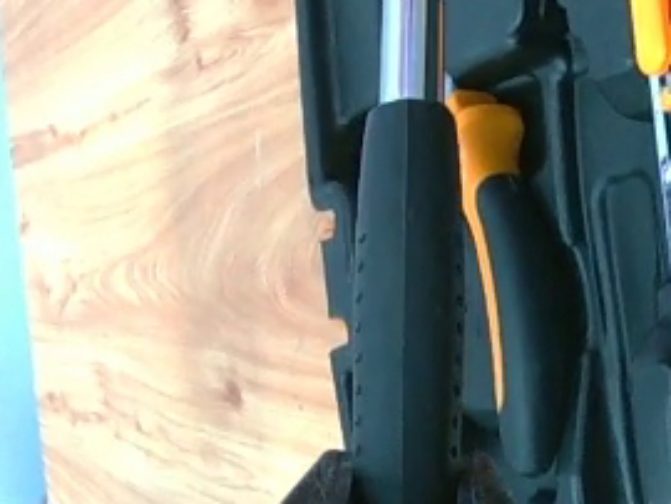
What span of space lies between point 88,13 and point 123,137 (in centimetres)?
7.8

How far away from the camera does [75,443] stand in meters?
0.641

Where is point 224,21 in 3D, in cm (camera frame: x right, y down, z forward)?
(-4.3, -9.1, 40.5)

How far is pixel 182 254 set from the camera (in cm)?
46.0

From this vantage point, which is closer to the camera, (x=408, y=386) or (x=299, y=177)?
(x=408, y=386)

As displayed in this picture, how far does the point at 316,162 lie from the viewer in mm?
279

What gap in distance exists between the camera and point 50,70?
24.31 inches

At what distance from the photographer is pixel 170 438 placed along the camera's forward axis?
491mm

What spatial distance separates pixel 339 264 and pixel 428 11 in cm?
13.5

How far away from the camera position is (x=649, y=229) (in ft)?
0.675

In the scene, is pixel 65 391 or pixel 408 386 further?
pixel 65 391

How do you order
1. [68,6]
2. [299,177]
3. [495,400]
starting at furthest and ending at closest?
1. [68,6]
2. [299,177]
3. [495,400]

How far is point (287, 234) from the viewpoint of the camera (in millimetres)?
370

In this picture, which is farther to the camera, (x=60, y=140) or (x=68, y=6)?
(x=60, y=140)

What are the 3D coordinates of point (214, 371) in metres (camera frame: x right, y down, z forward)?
(-0.053, 0.054, 0.438)

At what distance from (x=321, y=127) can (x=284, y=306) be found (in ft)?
0.372

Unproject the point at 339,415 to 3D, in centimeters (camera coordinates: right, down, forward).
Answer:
(0.2, 5.8, 33.8)

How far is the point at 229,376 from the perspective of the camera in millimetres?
425

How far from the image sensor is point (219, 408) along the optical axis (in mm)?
436

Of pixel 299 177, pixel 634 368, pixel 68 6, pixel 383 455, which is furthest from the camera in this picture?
pixel 68 6

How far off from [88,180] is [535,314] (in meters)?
0.404

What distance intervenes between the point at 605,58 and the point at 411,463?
104mm

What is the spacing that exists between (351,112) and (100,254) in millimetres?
325
